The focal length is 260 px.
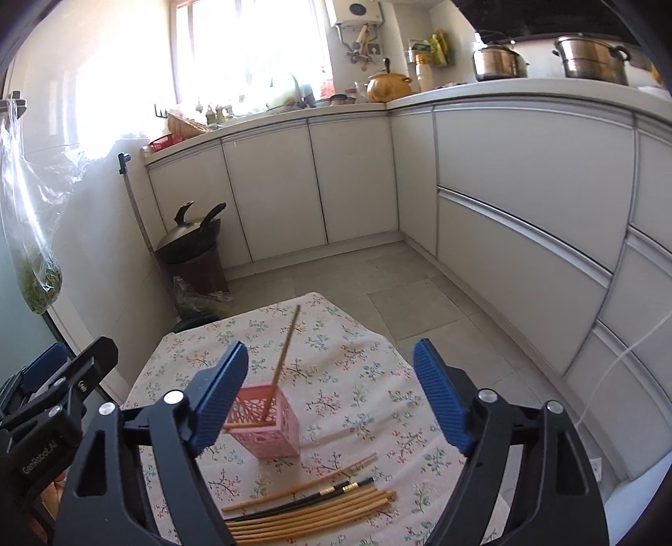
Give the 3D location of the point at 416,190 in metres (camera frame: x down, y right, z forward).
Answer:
(-0.399, 0.386, 1.082)

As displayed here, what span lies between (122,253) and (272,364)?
745 mm

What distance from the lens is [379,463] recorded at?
28.5 centimetres

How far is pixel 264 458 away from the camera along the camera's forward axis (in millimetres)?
310

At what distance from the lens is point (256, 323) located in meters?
0.580

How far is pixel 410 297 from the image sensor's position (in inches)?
40.33

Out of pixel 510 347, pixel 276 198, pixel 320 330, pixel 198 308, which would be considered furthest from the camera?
pixel 276 198

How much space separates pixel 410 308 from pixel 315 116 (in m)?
0.941

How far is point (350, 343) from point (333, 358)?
0.047 meters

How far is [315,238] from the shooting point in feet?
4.388

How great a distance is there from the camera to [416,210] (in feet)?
3.759

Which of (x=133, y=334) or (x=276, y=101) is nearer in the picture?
(x=133, y=334)

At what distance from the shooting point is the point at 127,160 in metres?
0.615

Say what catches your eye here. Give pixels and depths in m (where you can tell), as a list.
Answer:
- floral tablecloth (361, 378): 0.425 m
- small pink lattice basket (269, 424)

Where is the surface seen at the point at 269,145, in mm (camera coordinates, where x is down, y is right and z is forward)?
(-603, -286, 1049)

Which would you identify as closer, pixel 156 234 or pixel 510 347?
pixel 510 347

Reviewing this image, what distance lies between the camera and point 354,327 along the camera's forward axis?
56.1 centimetres

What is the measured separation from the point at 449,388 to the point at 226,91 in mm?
1943
